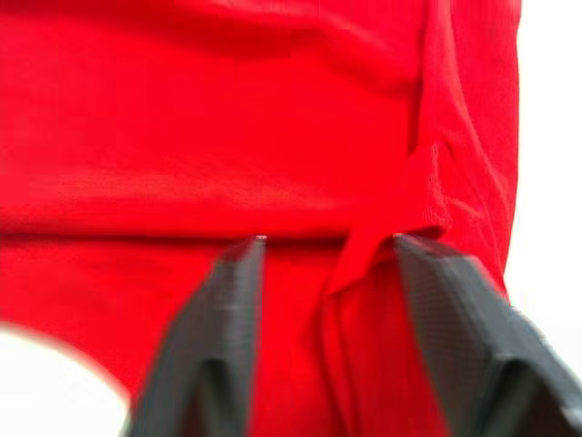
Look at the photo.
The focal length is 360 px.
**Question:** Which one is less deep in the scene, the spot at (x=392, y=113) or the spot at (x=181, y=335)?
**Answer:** spot at (x=181, y=335)

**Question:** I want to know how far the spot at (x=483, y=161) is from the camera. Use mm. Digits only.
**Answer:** 117

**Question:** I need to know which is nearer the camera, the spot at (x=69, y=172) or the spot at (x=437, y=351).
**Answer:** spot at (x=437, y=351)

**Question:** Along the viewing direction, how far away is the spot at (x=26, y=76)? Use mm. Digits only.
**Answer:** 110

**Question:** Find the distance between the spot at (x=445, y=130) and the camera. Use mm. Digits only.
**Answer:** 118

